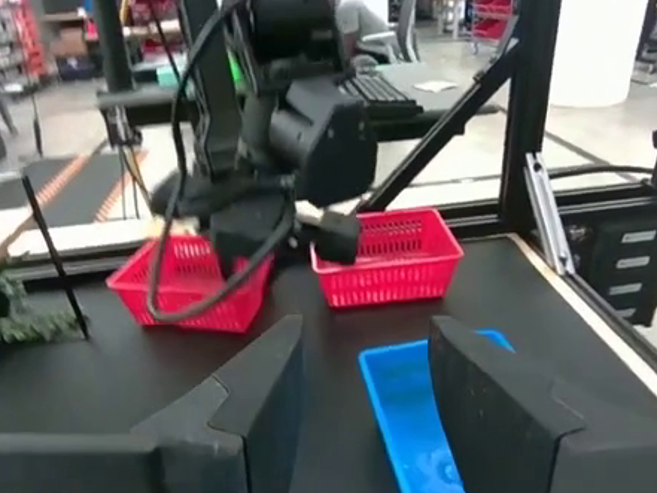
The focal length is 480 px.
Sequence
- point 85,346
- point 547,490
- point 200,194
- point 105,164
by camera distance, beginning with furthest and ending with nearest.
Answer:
point 105,164, point 85,346, point 200,194, point 547,490

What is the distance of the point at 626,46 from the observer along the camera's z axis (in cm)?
368.9

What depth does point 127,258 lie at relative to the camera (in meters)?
0.639

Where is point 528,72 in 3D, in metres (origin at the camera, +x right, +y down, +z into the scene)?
(0.228, -0.199, 0.553)

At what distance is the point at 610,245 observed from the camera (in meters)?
0.665

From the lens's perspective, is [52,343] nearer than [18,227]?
No

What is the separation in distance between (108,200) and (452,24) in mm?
3675

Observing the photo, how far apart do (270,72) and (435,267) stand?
0.877ft

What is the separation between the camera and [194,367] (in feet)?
1.511

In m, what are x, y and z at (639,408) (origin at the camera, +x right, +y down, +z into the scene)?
(0.246, 0.129, 0.379)

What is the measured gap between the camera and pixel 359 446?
36.8cm

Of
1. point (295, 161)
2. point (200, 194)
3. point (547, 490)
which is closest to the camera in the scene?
point (547, 490)

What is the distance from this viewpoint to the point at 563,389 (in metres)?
0.070

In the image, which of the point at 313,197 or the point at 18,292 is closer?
the point at 313,197

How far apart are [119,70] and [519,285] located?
85.1 cm

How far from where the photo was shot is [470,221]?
2.138 feet

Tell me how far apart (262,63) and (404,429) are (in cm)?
29.3

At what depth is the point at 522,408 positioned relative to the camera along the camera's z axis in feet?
0.216

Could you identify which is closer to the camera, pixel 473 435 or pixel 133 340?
pixel 473 435

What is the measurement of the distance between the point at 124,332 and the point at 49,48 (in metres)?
4.884

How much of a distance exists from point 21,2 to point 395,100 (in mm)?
4634

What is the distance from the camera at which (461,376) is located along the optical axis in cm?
8.7

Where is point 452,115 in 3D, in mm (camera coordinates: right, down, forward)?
(145, -154, 569)
